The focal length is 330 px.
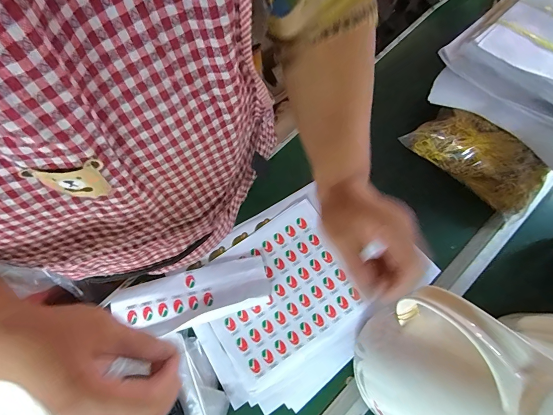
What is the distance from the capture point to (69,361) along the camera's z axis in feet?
0.654

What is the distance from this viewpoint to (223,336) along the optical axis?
0.478 meters

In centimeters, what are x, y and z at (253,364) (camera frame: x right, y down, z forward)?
(-3.3, 22.1, 46.5)

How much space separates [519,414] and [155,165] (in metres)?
0.317

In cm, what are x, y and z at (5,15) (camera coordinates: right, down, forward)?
(-10.5, -7.4, 12.2)

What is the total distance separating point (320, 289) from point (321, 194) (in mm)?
221

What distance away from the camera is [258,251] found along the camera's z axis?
0.521 m

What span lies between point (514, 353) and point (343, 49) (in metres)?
0.291

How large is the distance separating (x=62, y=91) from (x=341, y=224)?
9.07 inches

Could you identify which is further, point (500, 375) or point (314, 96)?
point (314, 96)

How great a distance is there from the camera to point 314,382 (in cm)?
46.4

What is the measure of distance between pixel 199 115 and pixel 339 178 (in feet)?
0.489

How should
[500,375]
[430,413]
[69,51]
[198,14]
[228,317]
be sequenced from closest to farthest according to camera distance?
[69,51] < [198,14] < [500,375] < [430,413] < [228,317]

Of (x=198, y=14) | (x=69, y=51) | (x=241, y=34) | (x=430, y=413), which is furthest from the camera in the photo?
(x=430, y=413)

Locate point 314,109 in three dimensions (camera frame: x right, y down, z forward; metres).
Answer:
(0.038, -0.102, 0.347)

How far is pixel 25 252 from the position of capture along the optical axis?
0.837ft

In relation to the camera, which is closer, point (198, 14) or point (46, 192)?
point (198, 14)

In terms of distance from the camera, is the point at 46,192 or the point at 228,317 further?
the point at 228,317

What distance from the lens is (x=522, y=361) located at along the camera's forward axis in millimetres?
261

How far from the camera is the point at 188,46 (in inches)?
7.57

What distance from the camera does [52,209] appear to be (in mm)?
223

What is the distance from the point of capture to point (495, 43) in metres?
0.495

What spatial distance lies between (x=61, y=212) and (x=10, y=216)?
2.9cm
